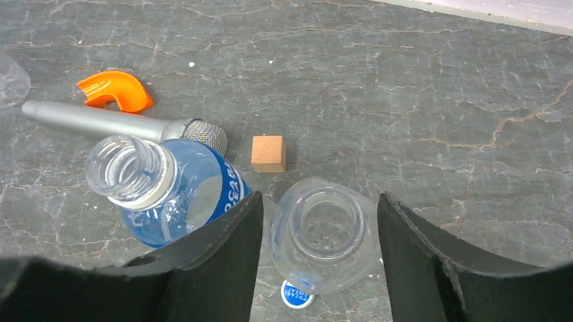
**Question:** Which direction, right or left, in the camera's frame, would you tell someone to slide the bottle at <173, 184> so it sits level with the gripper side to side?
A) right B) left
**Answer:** A

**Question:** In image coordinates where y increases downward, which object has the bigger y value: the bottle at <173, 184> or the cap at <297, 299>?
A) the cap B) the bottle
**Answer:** A

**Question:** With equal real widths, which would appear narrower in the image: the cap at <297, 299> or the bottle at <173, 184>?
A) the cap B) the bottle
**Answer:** A

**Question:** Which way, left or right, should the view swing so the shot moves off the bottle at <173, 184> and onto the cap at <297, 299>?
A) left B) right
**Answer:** B

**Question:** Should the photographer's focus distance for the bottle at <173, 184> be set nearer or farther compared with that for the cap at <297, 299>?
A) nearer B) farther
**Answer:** A

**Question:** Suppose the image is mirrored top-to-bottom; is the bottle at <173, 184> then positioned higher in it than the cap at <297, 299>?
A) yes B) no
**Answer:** B

